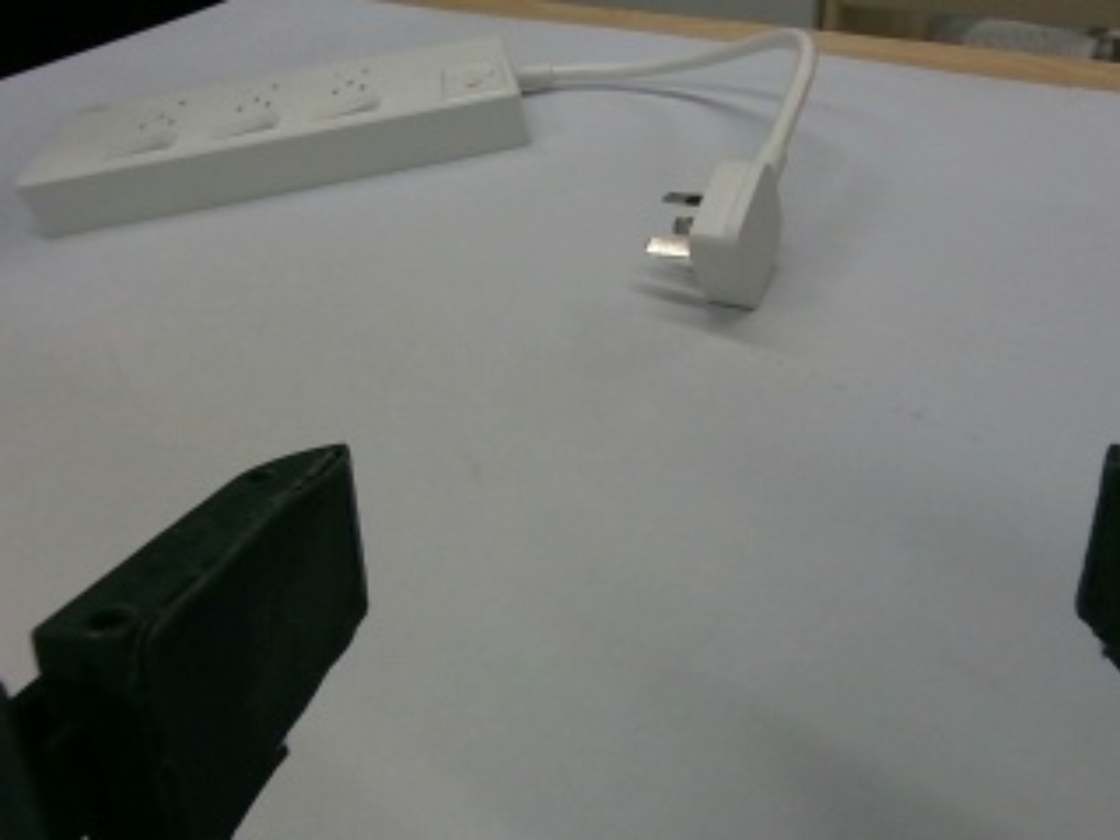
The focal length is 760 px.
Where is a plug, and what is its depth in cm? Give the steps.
Pixel: (726, 236)
Opposite edges: (703, 290), (731, 163)
Size in the image = √((731 - 703)² + (290 - 163)²) = 130 px
Actual size ≈ 3.8 cm
Distance from the camera = focal length × actual size / size in the image = 760 × 3.8 / 130 = 22.2 cm
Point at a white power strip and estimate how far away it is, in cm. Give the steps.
Pixel: (225, 145)
Opposite edges: (17, 182), (516, 89)
Size in the image = √((516 - 17)² + (182 - 89)²) = 508 px
Actual size ≈ 21.0 cm
Distance from the camera = focal length × actual size / size in the image = 760 × 21.0 / 508 = 31.4 cm
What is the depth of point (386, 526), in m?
0.190
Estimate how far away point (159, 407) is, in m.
0.234
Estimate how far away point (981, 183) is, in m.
0.283
